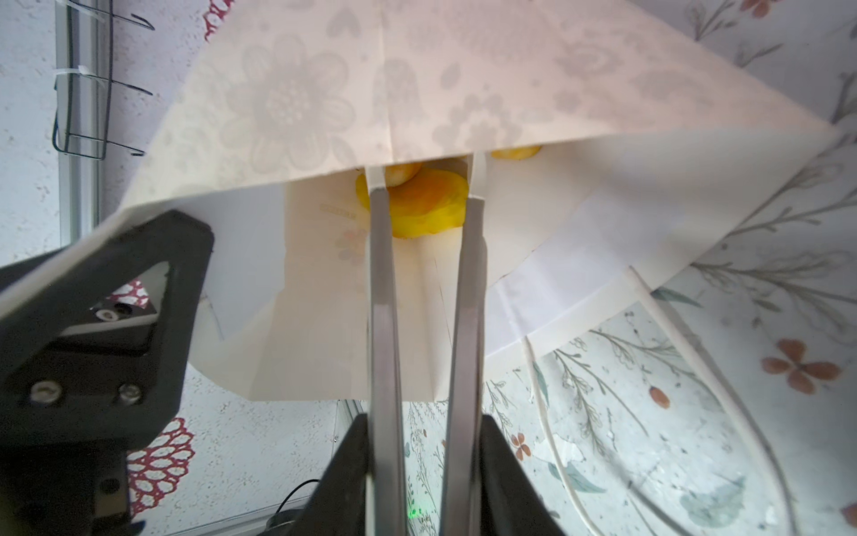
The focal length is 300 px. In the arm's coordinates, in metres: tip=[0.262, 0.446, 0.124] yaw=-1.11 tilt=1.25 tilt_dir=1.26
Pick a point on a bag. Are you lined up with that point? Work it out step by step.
Bag: pixel (322, 90)
Where the gripper would land if lowered vertically: (619, 404)
Gap right in the picture ≈ 0.029 m (measured in the arm's xy plane; from this camera angle, the point appears left of the landing spot)
Gap up in the picture ≈ 0.081 m
Picture right, in the arm's axes = (cos(yaw), sin(yaw)) = (cos(-1.11), sin(-1.11)) = (0.445, -0.896)
Picture up, in the arm's axes = (-sin(yaw), cos(yaw)) = (0.896, 0.445)
Move = gap right · picture right + gap up · picture up = 0.029 · (0.445, -0.896) + 0.081 · (0.896, 0.445) = (0.085, 0.010) m
Target = tip + move = (0.262, 0.446) + (0.085, 0.010) = (0.347, 0.456) m
Length of the move = √(0.085² + 0.010²) = 0.086 m
Lined up (within 0.02 m)? 0.086 ≥ 0.02, so no
